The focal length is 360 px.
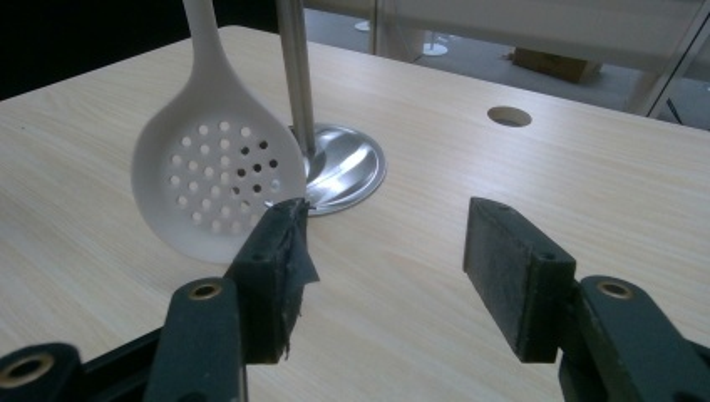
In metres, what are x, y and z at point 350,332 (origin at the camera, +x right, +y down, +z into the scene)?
(-0.002, 0.083, 0.230)

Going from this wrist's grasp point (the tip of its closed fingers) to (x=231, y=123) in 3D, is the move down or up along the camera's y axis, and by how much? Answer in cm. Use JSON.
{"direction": "up", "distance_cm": 5.3}

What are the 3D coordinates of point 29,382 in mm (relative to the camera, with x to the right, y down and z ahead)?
(-45, 25, 50)

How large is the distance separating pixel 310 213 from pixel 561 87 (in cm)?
225.9

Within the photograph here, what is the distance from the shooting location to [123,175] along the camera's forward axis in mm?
346

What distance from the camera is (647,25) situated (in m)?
1.330

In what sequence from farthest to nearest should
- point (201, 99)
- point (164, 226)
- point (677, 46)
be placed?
point (677, 46) → point (164, 226) → point (201, 99)

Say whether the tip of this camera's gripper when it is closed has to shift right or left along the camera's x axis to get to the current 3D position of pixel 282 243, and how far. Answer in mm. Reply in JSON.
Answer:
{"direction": "left", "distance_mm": 25}

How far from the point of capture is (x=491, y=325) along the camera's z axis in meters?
0.233

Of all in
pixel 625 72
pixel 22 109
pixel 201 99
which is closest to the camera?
pixel 201 99

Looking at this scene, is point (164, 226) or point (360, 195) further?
point (360, 195)

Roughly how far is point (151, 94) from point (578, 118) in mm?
531

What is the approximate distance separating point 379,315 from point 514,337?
0.168 m

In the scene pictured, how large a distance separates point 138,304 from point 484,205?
0.801ft

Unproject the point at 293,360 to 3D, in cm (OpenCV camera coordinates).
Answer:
(-3.6, 9.5, 21.7)

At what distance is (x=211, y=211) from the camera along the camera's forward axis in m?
0.225

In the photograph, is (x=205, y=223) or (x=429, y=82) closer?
(x=205, y=223)

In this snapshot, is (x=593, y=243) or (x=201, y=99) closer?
(x=201, y=99)

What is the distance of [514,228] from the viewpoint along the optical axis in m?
0.082

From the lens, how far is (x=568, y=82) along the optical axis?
212.3 centimetres

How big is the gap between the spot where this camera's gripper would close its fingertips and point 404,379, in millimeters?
136

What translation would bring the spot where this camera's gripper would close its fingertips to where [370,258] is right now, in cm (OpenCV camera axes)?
(0.4, 3.4, 16.1)

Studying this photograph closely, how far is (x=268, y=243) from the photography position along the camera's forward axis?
3.09 inches

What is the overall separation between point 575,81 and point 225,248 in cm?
248.9

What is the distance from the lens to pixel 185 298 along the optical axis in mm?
65

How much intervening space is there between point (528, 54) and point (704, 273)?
2367mm

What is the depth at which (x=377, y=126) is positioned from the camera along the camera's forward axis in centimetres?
41.2
